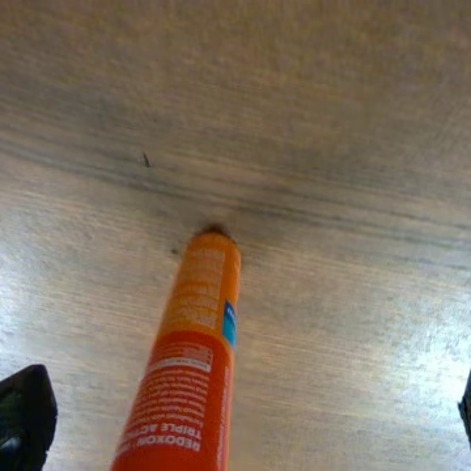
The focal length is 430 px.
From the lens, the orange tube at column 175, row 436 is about 9.7 cm away.
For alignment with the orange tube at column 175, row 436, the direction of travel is left.
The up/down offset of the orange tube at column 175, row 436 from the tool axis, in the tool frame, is 1.2 cm down.
